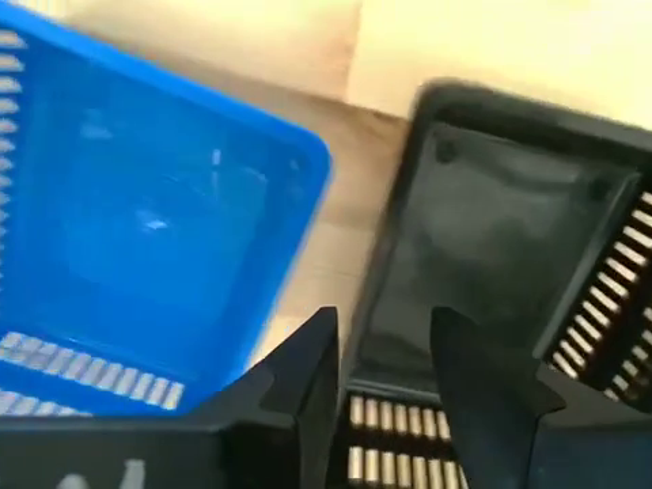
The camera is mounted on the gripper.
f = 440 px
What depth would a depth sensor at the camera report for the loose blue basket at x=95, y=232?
From where the picture was taken, the loose blue basket at x=95, y=232 is about 173 millimeters away.
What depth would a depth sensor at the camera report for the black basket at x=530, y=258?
From where the picture was taken, the black basket at x=530, y=258 is about 168 millimeters away.
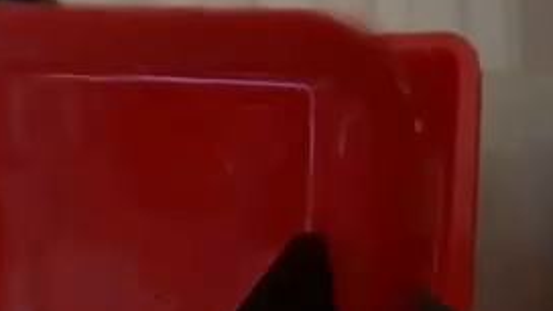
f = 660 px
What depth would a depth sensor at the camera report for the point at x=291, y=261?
From where the picture was taken, the point at x=291, y=261 is about 92 millimeters away.
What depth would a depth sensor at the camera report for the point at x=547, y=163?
From where the picture was taken, the point at x=547, y=163 is about 209 millimeters away.
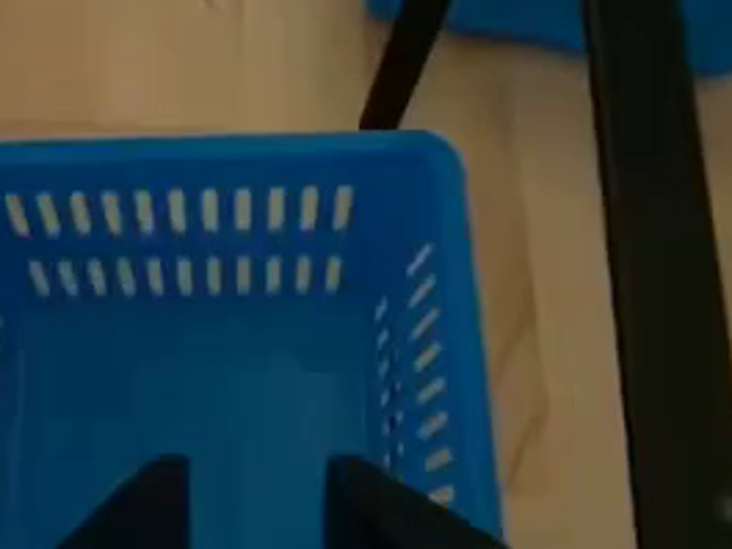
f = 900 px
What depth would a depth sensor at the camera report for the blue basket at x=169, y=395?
From where the picture was taken, the blue basket at x=169, y=395 is about 229 millimeters away.
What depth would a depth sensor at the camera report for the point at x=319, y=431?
From where the picture was taken, the point at x=319, y=431 is about 233 millimeters away.
